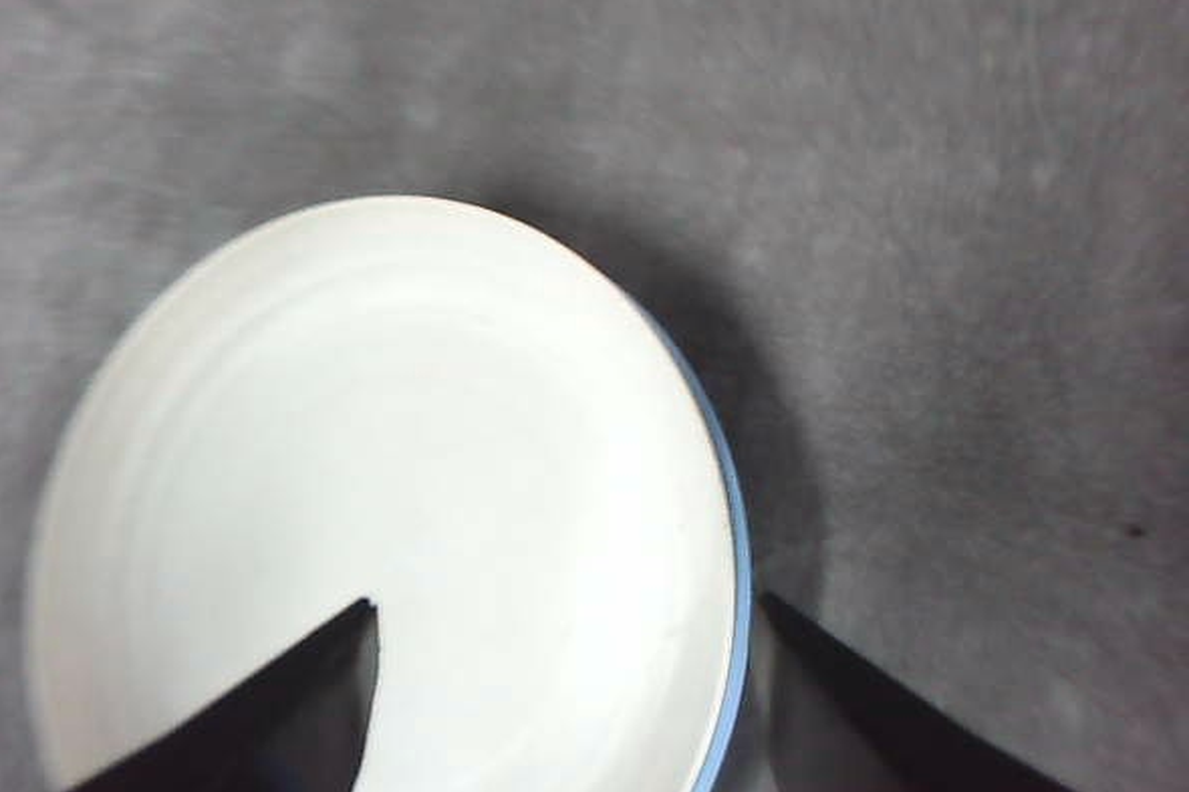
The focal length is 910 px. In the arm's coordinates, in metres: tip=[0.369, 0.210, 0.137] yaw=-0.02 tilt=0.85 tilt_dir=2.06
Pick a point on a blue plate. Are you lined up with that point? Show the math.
Blue plate: at (730, 535)
Going straight down, the gripper lands at: (781, 674)
Offset right in the image ≈ -0.001 m
Offset up in the image ≈ 0.027 m
Image right, in the arm's axes = (cos(yaw), sin(yaw)) = (cos(-0.02), sin(-0.02)) = (1.000, -0.020)
Image up, in the arm's axes = (-sin(yaw), cos(yaw)) = (0.020, 1.000)
Move = offset right · image right + offset up · image up = -0.001 · (1.000, -0.020) + 0.027 · (0.020, 1.000) = (0.000, 0.027) m
New position = tip + move = (0.369, 0.210) + (0.000, 0.027) = (0.369, 0.237) m
Distance to move = √(0.000² + 0.027²) = 0.027 m
Lined up (within 0.02 m)? 0.027 ≥ 0.02, so no
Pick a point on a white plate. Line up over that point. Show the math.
White plate: at (406, 512)
Going straight down, the gripper lands at: (781, 674)
Offset right in the image ≈ -0.100 m
Offset up in the image ≈ 0.045 m
Image right, in the arm's axes = (cos(yaw), sin(yaw)) = (cos(-0.02), sin(-0.02)) = (1.000, -0.020)
Image up, in the arm's axes = (-sin(yaw), cos(yaw)) = (0.020, 1.000)
Move = offset right · image right + offset up · image up = -0.100 · (1.000, -0.020) + 0.045 · (0.020, 1.000) = (-0.099, 0.047) m
New position = tip + move = (0.369, 0.210) + (-0.099, 0.047) = (0.270, 0.257) m
Distance to move = √((-0.099)² + 0.047²) = 0.110 m
Lined up already (within 0.02 m)? 0.110 ≥ 0.02, so no
